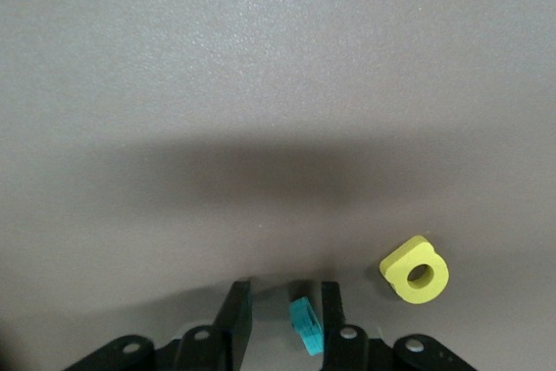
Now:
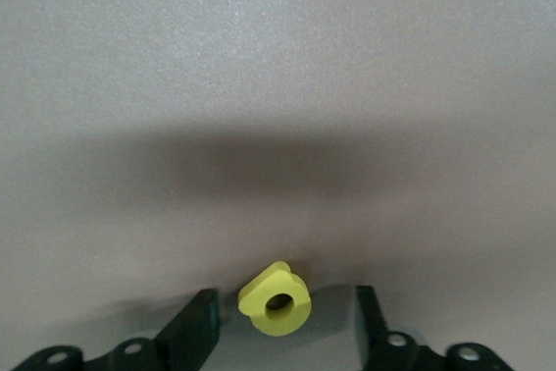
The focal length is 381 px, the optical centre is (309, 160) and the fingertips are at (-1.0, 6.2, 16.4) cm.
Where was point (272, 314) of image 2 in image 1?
[411, 284]
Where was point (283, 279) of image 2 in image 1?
[426, 251]
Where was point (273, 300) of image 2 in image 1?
[414, 270]
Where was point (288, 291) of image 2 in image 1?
[429, 262]
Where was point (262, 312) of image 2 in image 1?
[405, 281]
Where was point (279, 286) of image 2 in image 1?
[422, 257]
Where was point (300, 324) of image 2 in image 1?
[437, 294]
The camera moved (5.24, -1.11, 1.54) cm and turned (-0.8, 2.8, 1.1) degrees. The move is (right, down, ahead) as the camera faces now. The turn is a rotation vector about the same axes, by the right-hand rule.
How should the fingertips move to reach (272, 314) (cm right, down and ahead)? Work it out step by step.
Same point in image 1: (411, 284)
Lens distortion: small
With the camera's turn undone = (411, 284) rotated by (0.8, -2.8, -1.1) degrees = (393, 275)
Shift in x = 393 - 272 = 121 px
Pixels from centre = 393 - 309 = 84 px
Depth = (focal length * move right - pixels from centre * move ahead) / shift = (381 * 5.24 - 84 * 1.54) / 121 = (1996.44 - 129.36) / 121 = 1867.08 / 121 = 15.4 cm
Right of the camera = (x - centre x) * depth / focal length = (272 - 309) * 15.4 / 381 = -1.5 cm
Down from the camera = (y - centre y) * depth / focal length = (314 - 160) * 15.4 / 381 = 6.2 cm
Offset = (right, down, depth) - fingertips = (-1.5, 6.2, 15.4) - (-1.0, 6.2, 16.4) = (-0.5, 0.0, -1.0) cm
Is that point where the fingertips would close? yes
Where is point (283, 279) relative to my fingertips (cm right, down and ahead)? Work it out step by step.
Same point in image 1: (426, 251)
Lens distortion: small
With the camera's turn undone = (426, 251) rotated by (0.8, -2.8, -1.1) degrees = (407, 242)
Shift in x = 407 - 283 = 124 px
Pixels from centre = 407 - 309 = 98 px
Depth = (focal length * move right - pixels from centre * move ahead) / shift = (381 * 5.24 - 98 * 1.54) / 124 = (1996.44 - 150.92) / 124 = 1845.52 / 124 = 14.9 cm
Right of the camera = (x - centre x) * depth / focal length = (283 - 309) * 14.9 / 381 = -1.0 cm
Down from the camera = (y - centre y) * depth / focal length = (279 - 160) * 14.9 / 381 = 4.7 cm
Offset = (right, down, depth) - fingertips = (-1.0, 4.7, 14.9) - (-1.0, 6.2, 16.4) = (0.0, -1.5, -1.5) cm
Is that point where the fingertips would close? maybe
